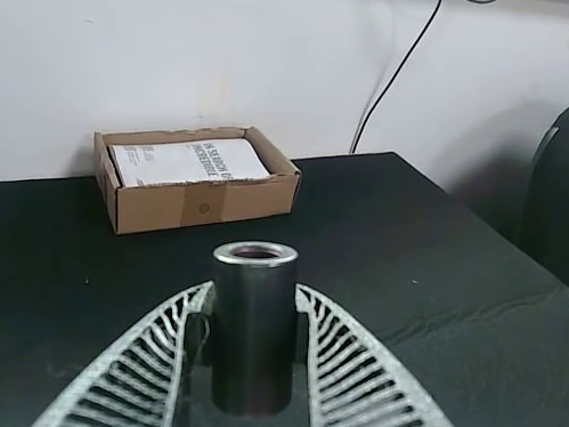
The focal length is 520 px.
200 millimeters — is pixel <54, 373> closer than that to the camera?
no
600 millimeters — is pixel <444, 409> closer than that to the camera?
yes
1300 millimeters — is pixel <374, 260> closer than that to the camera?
yes
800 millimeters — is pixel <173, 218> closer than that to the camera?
yes
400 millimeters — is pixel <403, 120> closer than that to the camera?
no
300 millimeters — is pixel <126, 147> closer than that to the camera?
no
